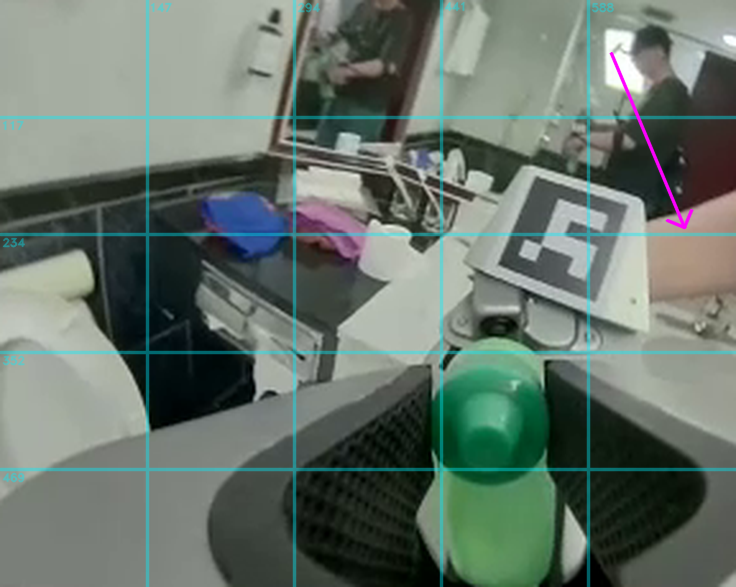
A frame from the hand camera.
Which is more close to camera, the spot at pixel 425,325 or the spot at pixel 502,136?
the spot at pixel 425,325
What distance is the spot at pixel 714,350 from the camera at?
around 29.7 inches
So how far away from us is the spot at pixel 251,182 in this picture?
around 43.2 inches
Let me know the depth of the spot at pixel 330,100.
around 42.7 inches
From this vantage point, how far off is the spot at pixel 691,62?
around 56.2 inches
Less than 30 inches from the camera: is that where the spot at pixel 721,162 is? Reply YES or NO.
NO
